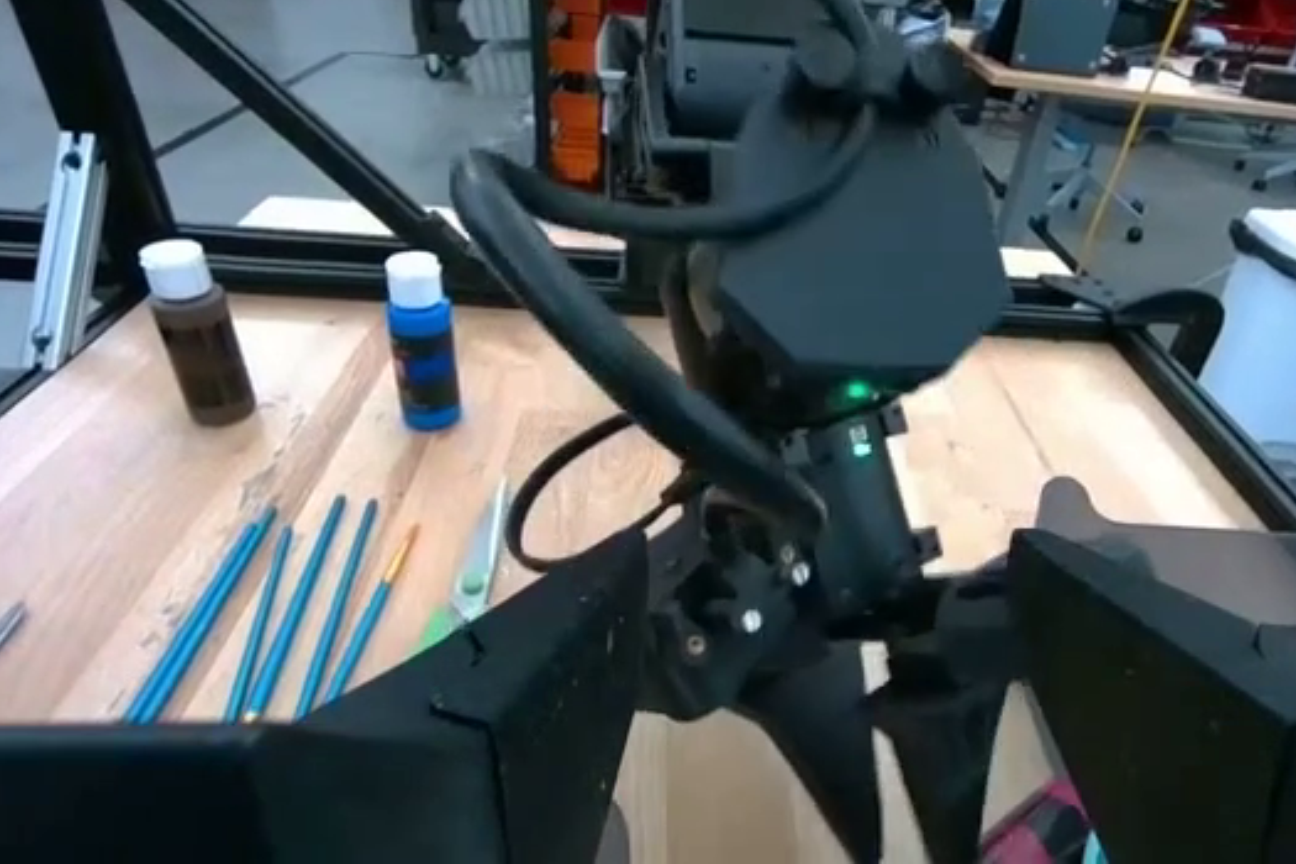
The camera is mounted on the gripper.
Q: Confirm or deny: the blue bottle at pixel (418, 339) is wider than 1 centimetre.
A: Yes.
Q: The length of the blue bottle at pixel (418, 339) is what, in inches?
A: 4.0 inches.
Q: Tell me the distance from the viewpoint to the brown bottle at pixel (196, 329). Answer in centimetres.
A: 41.1 centimetres.
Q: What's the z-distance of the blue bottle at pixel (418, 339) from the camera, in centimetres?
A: 42.5 centimetres.
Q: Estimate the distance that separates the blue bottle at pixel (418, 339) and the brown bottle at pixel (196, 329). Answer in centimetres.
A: 11.2 centimetres.
